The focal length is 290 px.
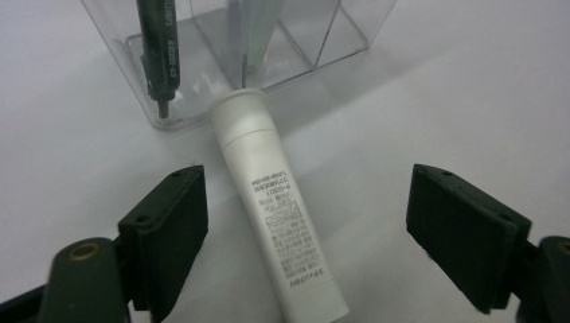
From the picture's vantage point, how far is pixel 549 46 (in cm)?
19.1

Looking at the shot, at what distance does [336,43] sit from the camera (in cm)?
14.2

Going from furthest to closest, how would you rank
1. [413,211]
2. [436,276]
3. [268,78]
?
[268,78] > [436,276] > [413,211]

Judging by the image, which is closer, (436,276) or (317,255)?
(317,255)

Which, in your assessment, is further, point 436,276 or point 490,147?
point 490,147

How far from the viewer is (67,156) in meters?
0.120

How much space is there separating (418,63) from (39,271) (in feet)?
0.664

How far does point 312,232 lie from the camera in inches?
4.02

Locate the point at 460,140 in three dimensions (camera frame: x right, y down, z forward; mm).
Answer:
(92, -11, 152)

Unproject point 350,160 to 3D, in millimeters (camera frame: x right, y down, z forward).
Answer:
(31, -1, 139)

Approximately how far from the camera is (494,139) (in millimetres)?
156

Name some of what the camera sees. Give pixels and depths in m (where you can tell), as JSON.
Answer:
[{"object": "white tube", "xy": [276, 207], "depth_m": 0.103}, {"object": "clear organizer", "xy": [323, 41]}]

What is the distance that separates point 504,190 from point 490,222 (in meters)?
0.103

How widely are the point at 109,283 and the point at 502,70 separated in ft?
0.723

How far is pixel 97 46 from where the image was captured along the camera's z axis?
14.3 centimetres

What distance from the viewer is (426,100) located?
15.9 centimetres

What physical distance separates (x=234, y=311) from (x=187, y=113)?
0.085 meters

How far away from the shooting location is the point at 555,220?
5.59 inches
